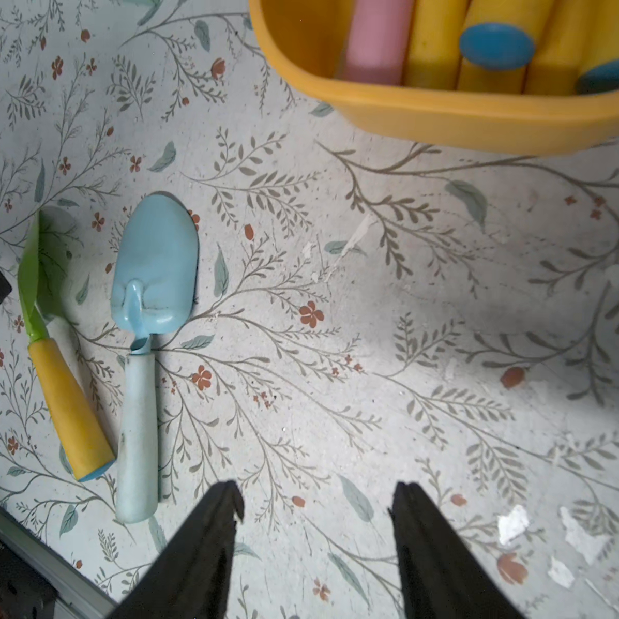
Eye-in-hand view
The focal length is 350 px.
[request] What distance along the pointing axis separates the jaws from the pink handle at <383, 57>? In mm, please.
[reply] 109
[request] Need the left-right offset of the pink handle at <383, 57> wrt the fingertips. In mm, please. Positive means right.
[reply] 26
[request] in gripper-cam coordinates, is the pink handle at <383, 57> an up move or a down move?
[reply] up
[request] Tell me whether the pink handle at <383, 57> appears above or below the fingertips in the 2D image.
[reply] above
